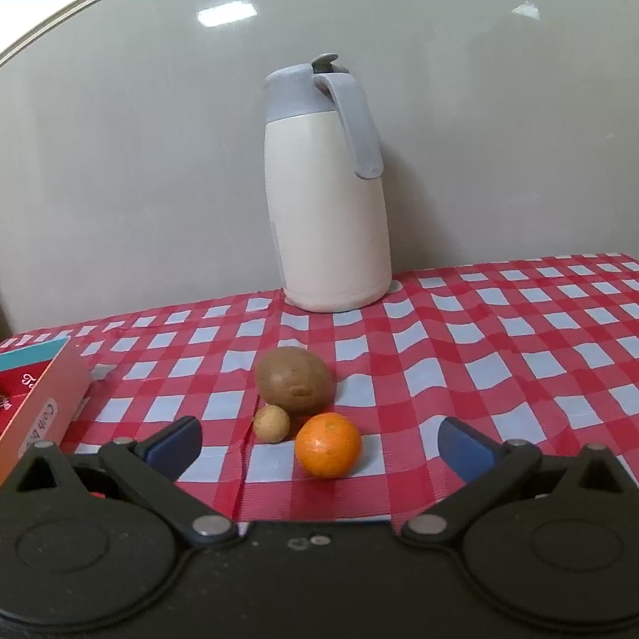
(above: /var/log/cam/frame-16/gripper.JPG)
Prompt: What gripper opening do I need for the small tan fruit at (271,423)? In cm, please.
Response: 2.4 centimeters.

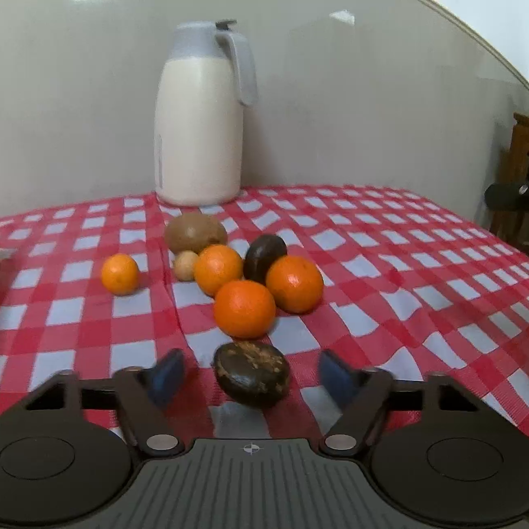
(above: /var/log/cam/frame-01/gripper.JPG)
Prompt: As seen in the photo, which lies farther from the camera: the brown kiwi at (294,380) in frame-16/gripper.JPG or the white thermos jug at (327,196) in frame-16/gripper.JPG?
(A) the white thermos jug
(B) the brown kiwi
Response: A

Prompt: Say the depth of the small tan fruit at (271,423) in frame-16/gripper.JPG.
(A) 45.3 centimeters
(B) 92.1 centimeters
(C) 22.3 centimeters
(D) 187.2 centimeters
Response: C

